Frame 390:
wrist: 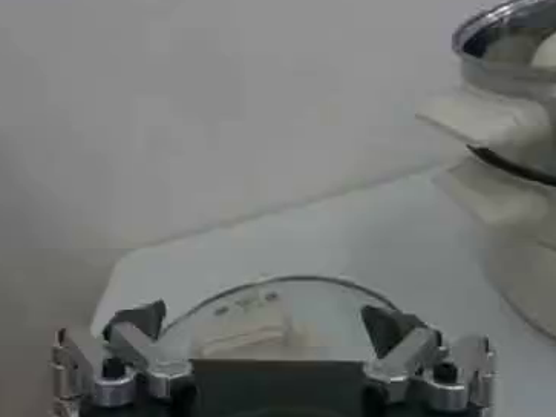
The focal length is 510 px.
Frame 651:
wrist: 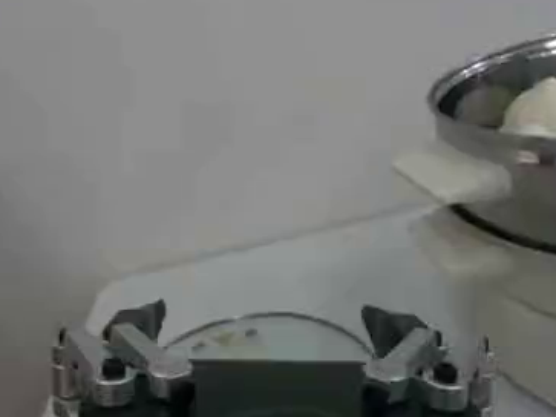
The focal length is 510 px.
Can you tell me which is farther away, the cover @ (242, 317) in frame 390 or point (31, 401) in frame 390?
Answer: point (31, 401) in frame 390
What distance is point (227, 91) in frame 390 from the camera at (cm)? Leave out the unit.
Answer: 64.1
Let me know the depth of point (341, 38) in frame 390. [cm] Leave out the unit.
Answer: 61.4
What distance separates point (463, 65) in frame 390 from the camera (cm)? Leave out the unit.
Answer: 36.2
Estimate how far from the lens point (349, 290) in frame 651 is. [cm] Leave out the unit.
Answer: 58.2
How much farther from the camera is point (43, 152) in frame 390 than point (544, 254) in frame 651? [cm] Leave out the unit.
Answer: 34.8
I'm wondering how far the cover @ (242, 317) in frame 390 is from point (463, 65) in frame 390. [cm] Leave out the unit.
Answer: 30.6
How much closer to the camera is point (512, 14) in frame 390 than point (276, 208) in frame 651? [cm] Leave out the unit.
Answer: 26.9
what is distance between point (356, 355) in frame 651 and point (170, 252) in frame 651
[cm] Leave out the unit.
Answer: 34.8
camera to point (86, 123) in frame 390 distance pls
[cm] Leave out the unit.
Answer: 65.4
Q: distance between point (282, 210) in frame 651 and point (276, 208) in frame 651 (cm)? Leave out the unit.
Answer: 1.0
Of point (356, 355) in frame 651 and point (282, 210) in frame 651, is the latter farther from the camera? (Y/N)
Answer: Y
